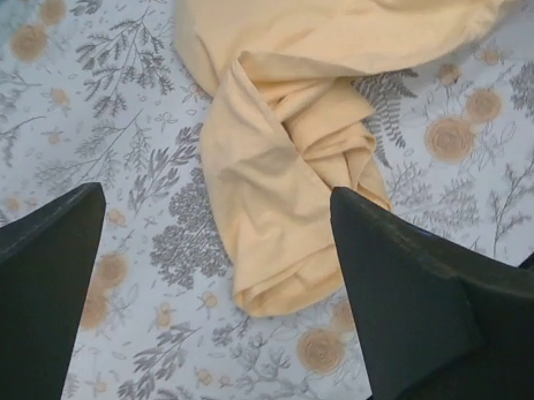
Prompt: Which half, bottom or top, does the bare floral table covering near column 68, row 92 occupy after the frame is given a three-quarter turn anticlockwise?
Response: top

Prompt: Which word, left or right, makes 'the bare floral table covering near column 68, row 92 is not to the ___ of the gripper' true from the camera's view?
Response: right

